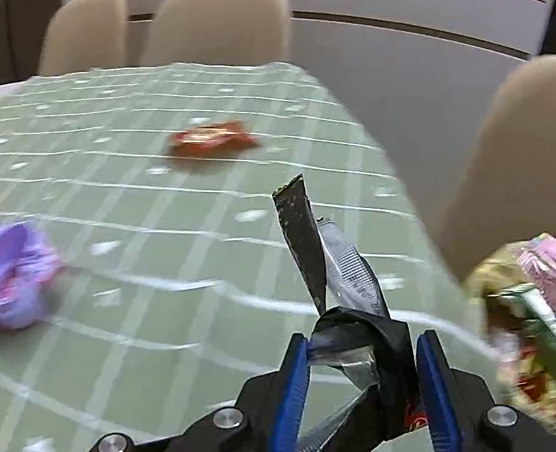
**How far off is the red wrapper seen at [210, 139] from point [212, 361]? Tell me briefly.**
Close to 20 cm.

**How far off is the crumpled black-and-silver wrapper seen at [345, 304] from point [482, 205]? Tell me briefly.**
Close to 45 cm.

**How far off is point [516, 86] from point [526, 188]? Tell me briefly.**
Close to 14 cm.

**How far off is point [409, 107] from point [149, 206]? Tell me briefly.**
Close to 103 cm.

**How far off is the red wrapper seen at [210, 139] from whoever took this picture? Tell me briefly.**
33 cm or so.

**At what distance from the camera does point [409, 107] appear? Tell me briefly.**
Roughly 112 cm from the viewpoint.

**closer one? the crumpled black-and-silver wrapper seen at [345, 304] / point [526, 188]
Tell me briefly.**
I'd say the crumpled black-and-silver wrapper seen at [345, 304].

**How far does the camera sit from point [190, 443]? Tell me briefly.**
That's 7 cm.

